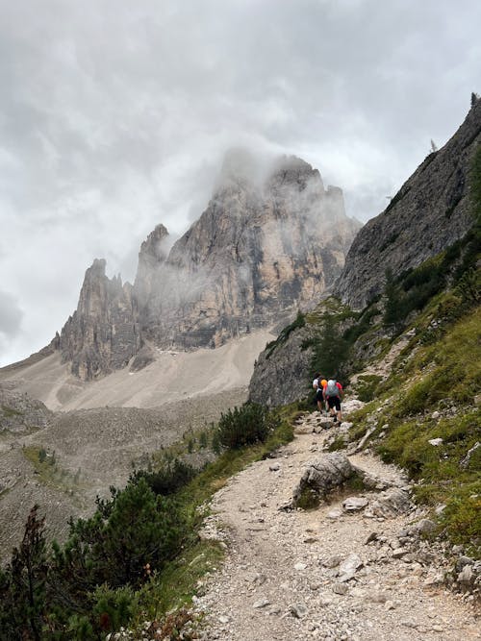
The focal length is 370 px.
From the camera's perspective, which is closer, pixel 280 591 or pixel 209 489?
pixel 280 591

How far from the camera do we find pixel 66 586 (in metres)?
7.30

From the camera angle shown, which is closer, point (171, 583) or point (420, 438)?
point (171, 583)

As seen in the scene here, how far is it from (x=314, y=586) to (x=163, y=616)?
219 cm

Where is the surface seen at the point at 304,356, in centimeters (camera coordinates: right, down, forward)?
(1060, 590, 6191)

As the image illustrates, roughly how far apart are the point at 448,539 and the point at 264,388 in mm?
66341

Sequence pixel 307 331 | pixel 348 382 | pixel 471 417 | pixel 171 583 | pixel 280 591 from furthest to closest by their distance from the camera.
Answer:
pixel 307 331
pixel 348 382
pixel 471 417
pixel 171 583
pixel 280 591

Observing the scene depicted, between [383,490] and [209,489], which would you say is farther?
[209,489]

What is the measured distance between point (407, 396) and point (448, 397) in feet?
7.24

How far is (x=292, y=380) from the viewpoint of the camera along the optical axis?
6175 cm

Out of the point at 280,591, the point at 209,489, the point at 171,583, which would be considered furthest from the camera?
the point at 209,489

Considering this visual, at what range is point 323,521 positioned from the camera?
7.53m

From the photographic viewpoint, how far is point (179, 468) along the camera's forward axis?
24.2m

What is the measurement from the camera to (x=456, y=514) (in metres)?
5.18

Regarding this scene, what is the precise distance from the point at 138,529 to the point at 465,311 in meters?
15.9

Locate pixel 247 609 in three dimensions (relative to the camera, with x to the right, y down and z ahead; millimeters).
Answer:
(99, 3979, 5133)

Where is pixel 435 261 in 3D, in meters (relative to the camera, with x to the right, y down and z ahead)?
(24.05, -7.25, 46.12)

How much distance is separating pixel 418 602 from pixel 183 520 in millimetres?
6333

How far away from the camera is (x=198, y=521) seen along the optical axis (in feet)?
31.3

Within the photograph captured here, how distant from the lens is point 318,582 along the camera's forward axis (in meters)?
5.36

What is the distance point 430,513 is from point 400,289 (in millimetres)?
46967

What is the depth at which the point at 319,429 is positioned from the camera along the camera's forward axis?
17.6 m

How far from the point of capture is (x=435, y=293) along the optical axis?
119 feet
